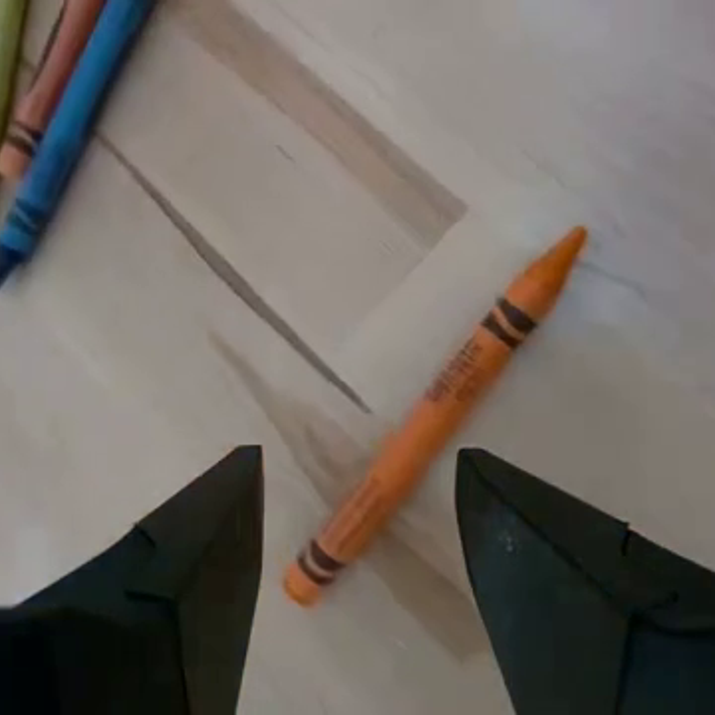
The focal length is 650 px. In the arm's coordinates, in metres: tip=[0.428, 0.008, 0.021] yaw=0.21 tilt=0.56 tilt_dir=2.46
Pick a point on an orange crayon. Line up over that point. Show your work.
Orange crayon: at (437, 416)
Where the gripper would land: (391, 466)
Gap right in the image ≈ 0.009 m
Gap up in the image ≈ 0.010 m
Image right, in the arm's axes = (cos(yaw), sin(yaw)) = (cos(0.21), sin(0.21)) = (0.978, 0.208)
Image up, in the arm's axes = (-sin(yaw), cos(yaw)) = (-0.208, 0.978)
Move = gap right · image right + gap up · image up = 0.009 · (0.978, 0.208) + 0.010 · (-0.208, 0.978) = (0.007, 0.012) m
Goal = tip + move = (0.428, 0.008) + (0.007, 0.012) = (0.435, 0.020) m
Length of the move = √(0.007² + 0.012²) = 0.014 m
Lined up before the move (within 0.02 m)? 0.014 < 0.02, so yes
